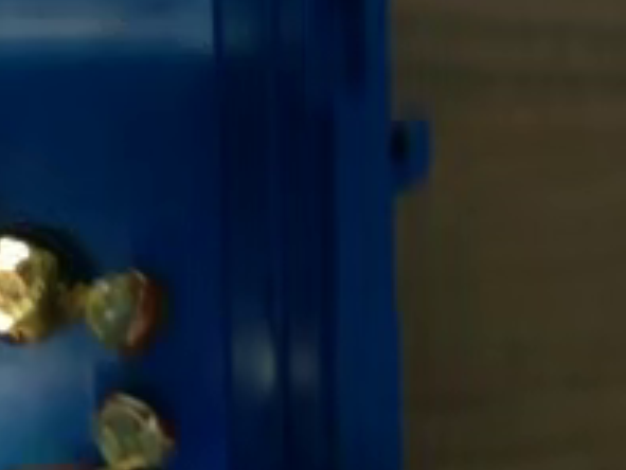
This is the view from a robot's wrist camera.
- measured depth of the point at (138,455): 19.5 centimetres
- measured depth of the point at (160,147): 20.6 centimetres
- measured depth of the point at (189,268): 20.6 centimetres
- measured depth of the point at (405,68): 22.3 centimetres
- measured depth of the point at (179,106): 20.8 centimetres
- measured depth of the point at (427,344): 22.1 centimetres
